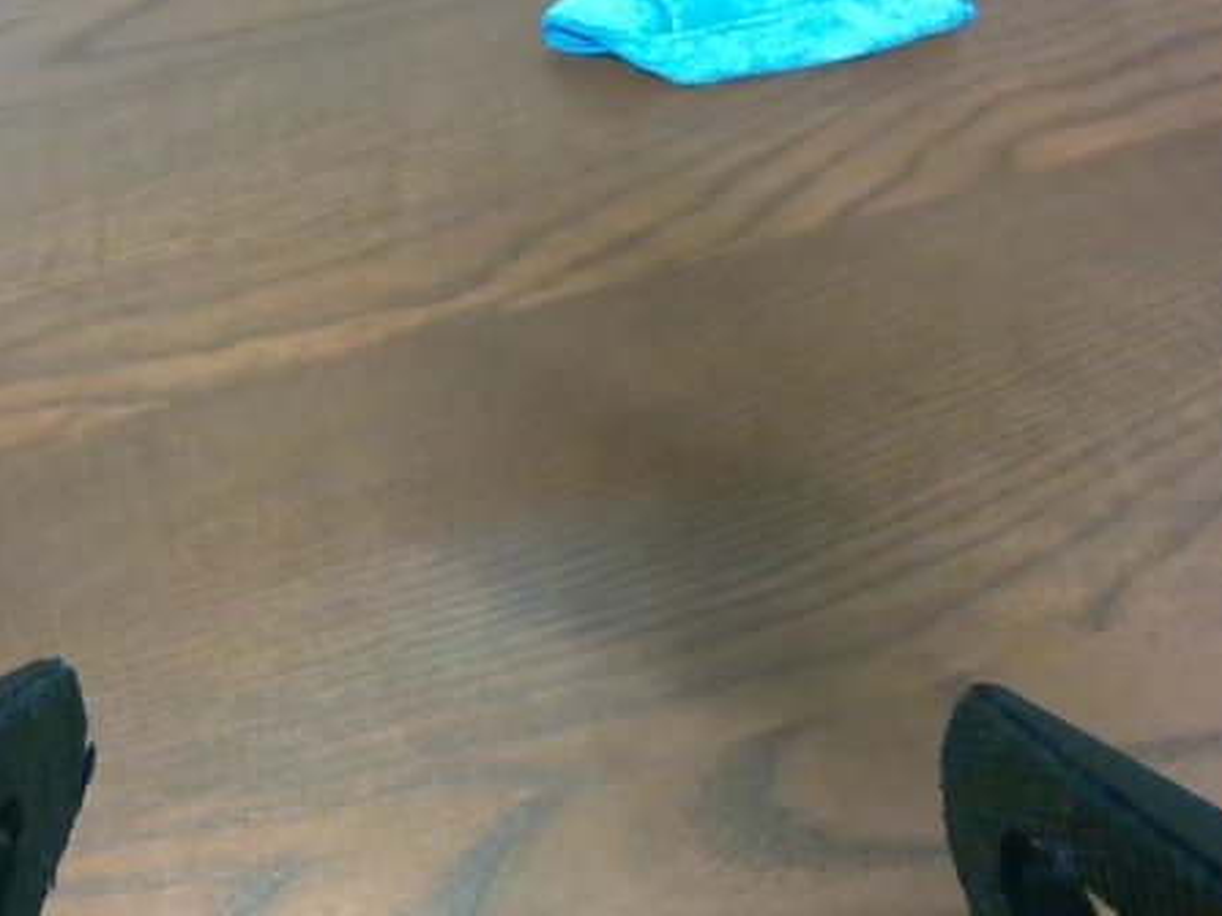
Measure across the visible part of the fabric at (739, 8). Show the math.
Physical size ~ 19.1 cm
Endpoints: (550, 8), (971, 8)
Apparent size = 971 - 550 = 421 px
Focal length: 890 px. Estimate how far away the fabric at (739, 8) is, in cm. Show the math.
Depth = focal length * physical size / apparent size = 890 * 19.1 / 421 = 40.4 cm
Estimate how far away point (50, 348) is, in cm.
37.8
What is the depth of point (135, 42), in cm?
47.5
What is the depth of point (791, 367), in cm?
33.6
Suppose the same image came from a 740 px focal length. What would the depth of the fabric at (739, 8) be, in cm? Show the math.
Depth = focal length * physical size / apparent size = 740 * 19.1 / 421 = 33.6 cm
